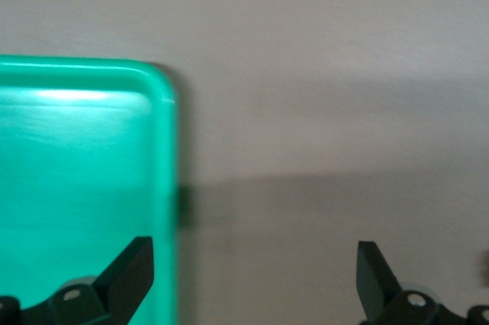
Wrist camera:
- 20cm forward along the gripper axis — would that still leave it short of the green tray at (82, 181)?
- Nope.
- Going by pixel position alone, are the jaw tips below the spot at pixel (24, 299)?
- Nope.
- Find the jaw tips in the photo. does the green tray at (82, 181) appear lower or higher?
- Higher.
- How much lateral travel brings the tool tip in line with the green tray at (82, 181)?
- 5.3in to the left.
